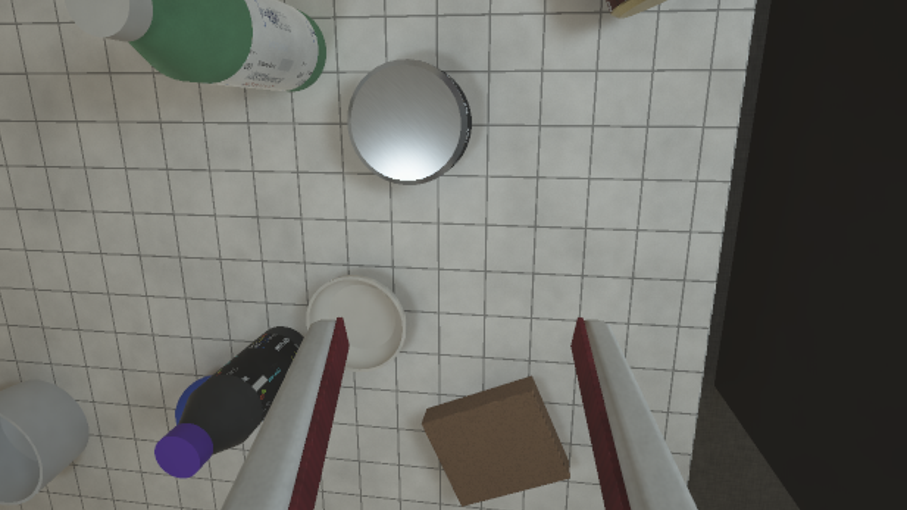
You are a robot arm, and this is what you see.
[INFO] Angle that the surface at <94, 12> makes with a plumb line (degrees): 90
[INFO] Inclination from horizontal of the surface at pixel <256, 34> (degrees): 90
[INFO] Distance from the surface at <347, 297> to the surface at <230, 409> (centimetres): 11.8
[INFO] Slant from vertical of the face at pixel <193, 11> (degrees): 26
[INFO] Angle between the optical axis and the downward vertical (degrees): 18
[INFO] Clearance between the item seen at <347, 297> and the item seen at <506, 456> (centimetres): 5.8
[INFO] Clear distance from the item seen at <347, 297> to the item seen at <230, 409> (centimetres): 1.8
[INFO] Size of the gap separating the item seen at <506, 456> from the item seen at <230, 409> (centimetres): 11.0
